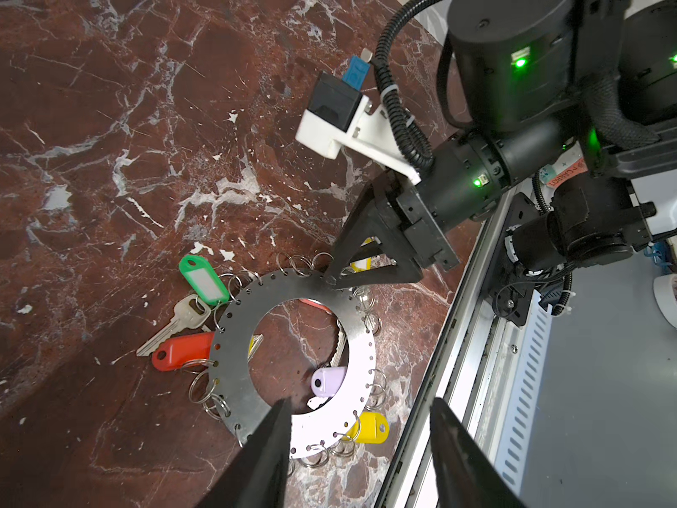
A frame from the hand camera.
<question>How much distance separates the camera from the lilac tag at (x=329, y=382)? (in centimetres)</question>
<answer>24.7 cm</answer>
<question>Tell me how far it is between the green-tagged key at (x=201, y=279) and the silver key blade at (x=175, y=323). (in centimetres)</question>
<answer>3.7 cm</answer>
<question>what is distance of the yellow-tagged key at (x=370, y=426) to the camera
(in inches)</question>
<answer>9.6 in</answer>
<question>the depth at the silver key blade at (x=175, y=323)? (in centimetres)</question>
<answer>21.9 cm</answer>
